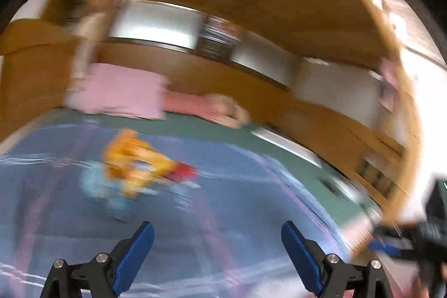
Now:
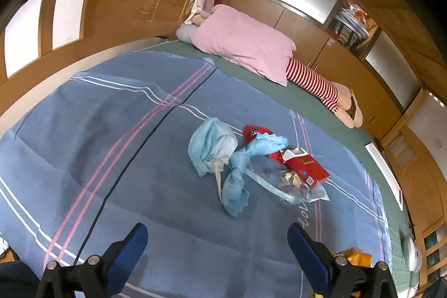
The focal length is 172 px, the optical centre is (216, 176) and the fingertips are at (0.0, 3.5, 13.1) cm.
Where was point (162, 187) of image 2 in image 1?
[74, 217]
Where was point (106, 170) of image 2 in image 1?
[38, 218]
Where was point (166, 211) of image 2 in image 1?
[79, 230]
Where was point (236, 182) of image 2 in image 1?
[119, 198]
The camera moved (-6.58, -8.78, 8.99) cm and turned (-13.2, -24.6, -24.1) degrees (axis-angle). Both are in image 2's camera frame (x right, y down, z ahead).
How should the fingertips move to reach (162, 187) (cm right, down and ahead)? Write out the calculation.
In image 1: (74, 217)
Lens distortion: too large to triangulate
Depth by eye ≈ 21.0 cm
Right of the camera ≈ -6.8 cm
Down from the camera ≈ 1.4 cm
From the fingertips = (right, down, depth) - fingertips = (-6.8, 1.4, 21.0) - (0.0, 3.5, 13.1) = (-6.8, -2.1, 7.9) cm
Between the fingers? no
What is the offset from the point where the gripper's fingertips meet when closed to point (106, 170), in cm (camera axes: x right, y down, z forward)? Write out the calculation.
In image 1: (38, 218)
Lens distortion: too large to triangulate
Depth by eye ≈ 19.3 cm
Right of the camera ≈ -14.5 cm
Down from the camera ≈ -0.7 cm
From the fingertips = (right, down, depth) - fingertips = (-14.5, -0.7, 19.3) - (0.0, 3.5, 13.1) = (-14.5, -4.2, 6.2) cm
Between the fingers? no
